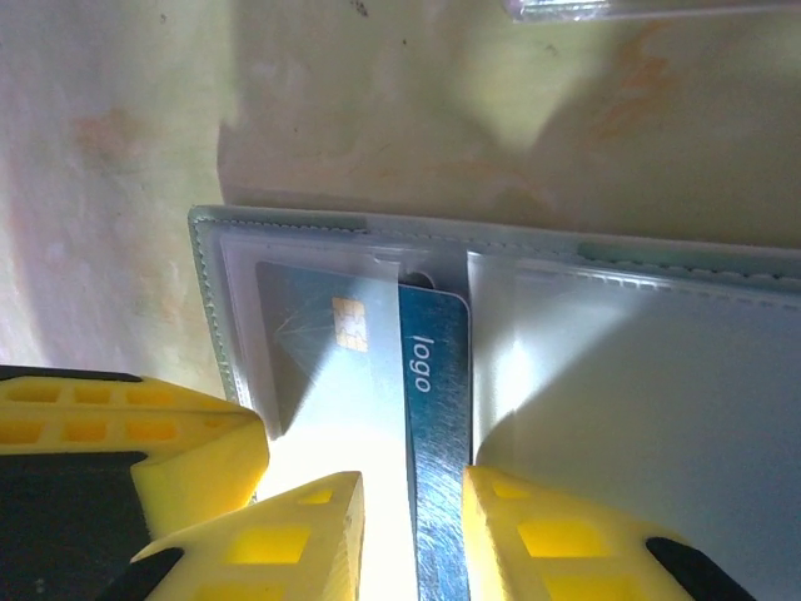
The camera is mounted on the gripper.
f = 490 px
**gripper axis vs the blue credit card at (434, 318): inside 0.8 in?**
No.

